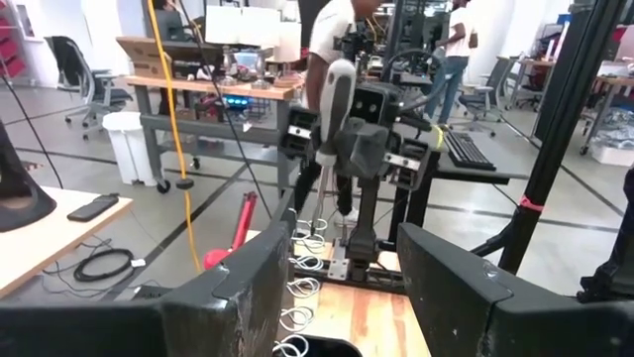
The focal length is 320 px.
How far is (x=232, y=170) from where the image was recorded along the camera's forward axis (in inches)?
142.68

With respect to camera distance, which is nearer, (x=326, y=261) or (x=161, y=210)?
(x=326, y=261)

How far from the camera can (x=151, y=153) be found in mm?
2983

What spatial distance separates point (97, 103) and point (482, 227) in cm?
476.3

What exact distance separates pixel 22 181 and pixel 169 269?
121.1 centimetres

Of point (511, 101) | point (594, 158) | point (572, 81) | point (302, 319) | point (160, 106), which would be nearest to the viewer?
point (572, 81)

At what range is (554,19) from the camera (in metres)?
5.45

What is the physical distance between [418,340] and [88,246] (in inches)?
96.13

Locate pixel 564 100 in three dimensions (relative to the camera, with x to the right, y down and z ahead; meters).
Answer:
(0.490, -0.162, 0.635)

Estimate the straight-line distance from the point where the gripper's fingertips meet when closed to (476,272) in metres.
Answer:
0.05

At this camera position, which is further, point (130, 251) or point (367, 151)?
point (130, 251)

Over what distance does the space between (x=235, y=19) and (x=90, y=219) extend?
1.52 m

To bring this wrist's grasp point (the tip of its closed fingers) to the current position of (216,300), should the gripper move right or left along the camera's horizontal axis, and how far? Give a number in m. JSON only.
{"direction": "left", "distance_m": 0.028}

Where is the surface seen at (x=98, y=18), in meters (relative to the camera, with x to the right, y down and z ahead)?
(-3.374, -2.495, 4.847)

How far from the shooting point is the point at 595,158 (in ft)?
15.00

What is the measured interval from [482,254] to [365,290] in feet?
1.08

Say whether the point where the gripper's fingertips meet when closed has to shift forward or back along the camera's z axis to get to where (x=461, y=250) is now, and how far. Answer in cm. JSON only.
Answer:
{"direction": "back", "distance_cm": 2.7}

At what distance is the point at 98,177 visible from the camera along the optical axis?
3403 millimetres

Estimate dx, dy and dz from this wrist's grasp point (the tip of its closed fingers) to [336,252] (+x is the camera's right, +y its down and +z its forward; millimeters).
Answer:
(44, 208, 928)

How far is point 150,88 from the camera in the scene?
271.9 cm

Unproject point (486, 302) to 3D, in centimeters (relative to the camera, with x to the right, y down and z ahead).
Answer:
(3.2, 2.3, 6.1)

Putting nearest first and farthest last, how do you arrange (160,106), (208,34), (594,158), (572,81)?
(572,81) → (208,34) → (160,106) → (594,158)

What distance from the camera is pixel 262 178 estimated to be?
3.34 m

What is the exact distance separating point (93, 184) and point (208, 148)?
1346 millimetres

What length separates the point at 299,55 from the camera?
7.602 ft

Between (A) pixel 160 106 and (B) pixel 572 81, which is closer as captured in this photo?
(B) pixel 572 81

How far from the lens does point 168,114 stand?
9.299 feet
